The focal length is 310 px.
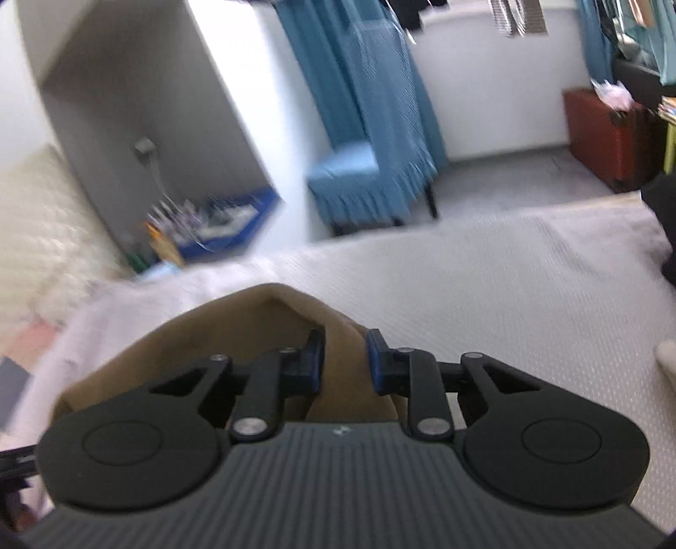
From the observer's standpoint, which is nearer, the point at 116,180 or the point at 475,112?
the point at 116,180

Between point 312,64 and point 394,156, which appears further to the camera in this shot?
point 312,64

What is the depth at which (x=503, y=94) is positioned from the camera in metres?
1.56

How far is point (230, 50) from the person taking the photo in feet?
3.31

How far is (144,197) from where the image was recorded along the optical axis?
1.08 m

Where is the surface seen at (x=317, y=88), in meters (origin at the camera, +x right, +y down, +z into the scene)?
(-0.176, -1.108, 1.749)

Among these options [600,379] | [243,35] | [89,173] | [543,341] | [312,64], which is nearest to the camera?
[600,379]

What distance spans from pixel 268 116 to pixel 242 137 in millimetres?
188

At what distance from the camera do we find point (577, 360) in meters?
0.21

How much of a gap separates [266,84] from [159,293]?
3.767 ft

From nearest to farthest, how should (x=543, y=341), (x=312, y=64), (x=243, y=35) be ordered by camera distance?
(x=543, y=341) < (x=243, y=35) < (x=312, y=64)

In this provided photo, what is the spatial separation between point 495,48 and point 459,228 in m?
1.74

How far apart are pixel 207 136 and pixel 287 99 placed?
1.681 ft

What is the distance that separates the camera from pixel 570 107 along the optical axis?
1345 mm

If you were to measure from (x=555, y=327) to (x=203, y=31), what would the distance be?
1.35 m

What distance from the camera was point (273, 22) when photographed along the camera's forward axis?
4.540 ft

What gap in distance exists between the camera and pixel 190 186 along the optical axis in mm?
1319

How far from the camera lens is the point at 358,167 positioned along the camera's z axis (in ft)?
4.53

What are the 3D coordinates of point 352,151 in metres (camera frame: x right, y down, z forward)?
(0.042, -0.601, 1.592)

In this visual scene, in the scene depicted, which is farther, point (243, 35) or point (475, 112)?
point (475, 112)

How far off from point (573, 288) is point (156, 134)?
1.54m

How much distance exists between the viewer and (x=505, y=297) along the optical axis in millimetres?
299

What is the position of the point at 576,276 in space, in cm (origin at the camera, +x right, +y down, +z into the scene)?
(25.6, 1.3, 27.9)
